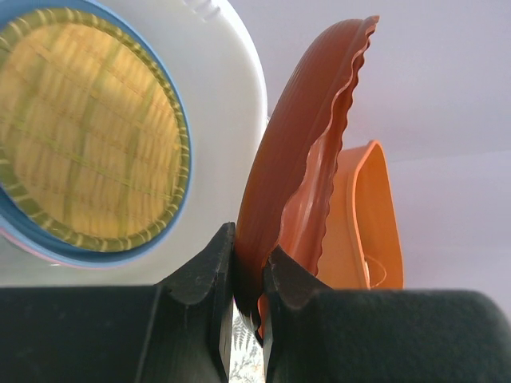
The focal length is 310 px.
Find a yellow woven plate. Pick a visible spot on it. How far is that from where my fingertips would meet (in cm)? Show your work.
Where the fingertips would meet: pixel (246, 232), depth ≈ 14.9 cm
Yellow woven plate: pixel (94, 141), depth ≈ 23.7 cm
Forward = object depth - fingertip depth = 23.7 - 14.9 = 8.8 cm
Right of the fingertips ≈ -11.6 cm
Down from the fingertips ≈ -5.8 cm
Straight-line distance = √(forward² + right² + down²) = √(8.8² + (-11.6)² + (-5.8)²) = 15.7 cm
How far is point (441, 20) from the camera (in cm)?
39.0
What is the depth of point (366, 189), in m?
0.71
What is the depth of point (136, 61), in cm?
26.7
